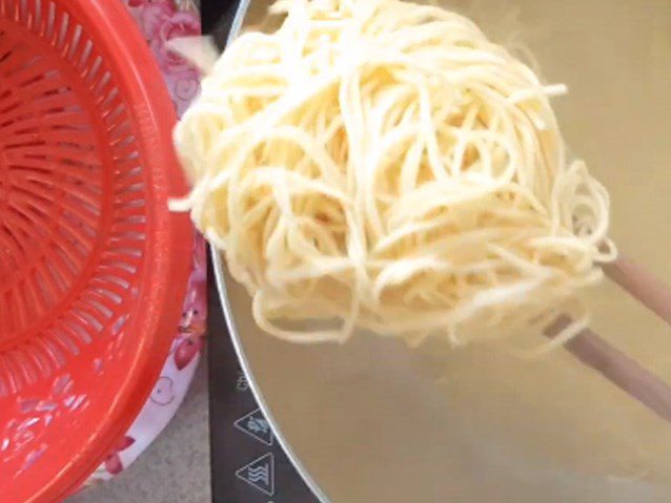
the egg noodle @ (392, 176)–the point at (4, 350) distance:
23.1 cm.
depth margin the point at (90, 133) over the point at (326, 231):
15.6 cm.
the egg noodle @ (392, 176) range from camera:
42.7 cm.
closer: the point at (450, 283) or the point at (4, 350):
The point at (450, 283).
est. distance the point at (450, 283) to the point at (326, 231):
3.8 cm.
